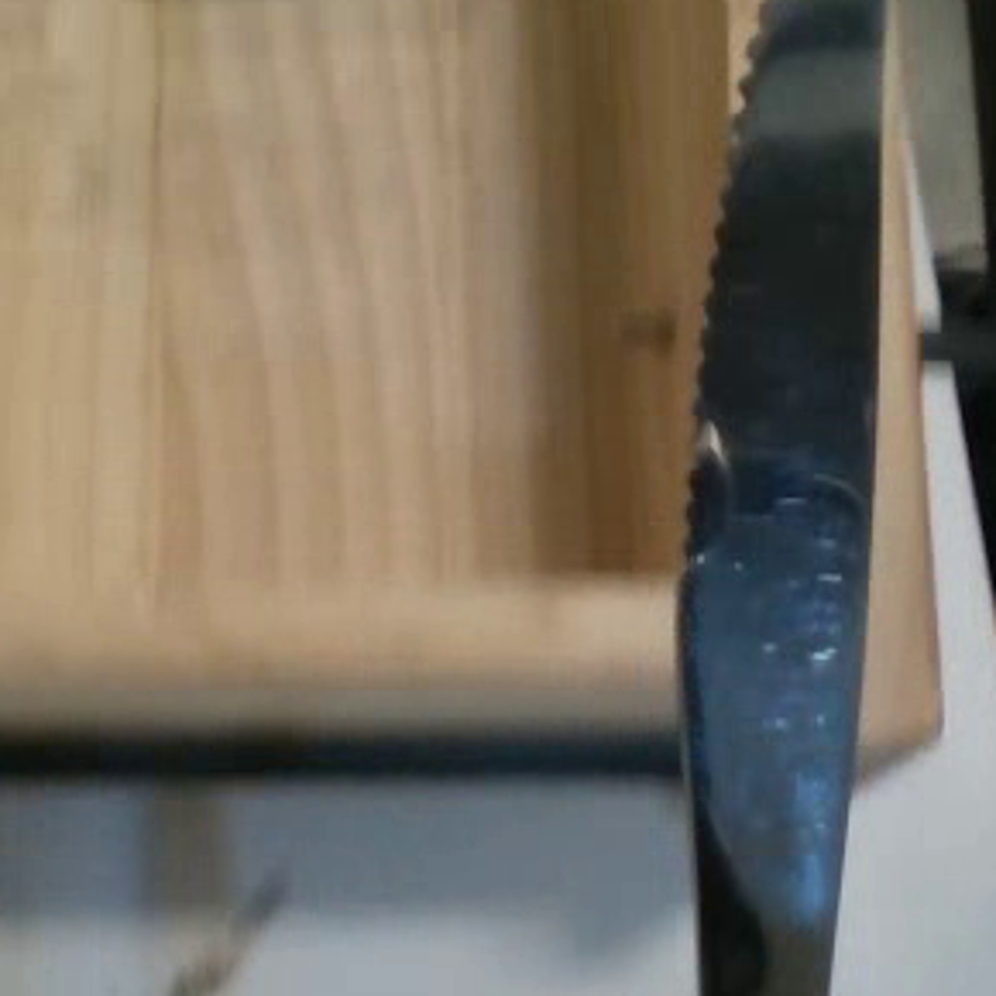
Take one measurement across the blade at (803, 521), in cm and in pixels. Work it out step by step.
Actual span ≈ 1.4 cm
Edge pixels: (692, 515), (867, 525)
Apparent span = √((867 - 692)² + (525 - 515)²) = 175 px
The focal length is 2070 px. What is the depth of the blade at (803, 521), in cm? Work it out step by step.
Distance from the camera = focal length · actual span / apparent span = 2070 · 1.4 / 175 = 16.6 cm
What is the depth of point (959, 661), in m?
0.464
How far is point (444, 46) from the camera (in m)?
0.472
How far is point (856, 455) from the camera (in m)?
0.169
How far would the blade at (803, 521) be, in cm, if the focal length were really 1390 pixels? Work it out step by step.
Distance from the camera = focal length · actual span / apparent span = 1390 · 1.4 / 175 = 11.1 cm
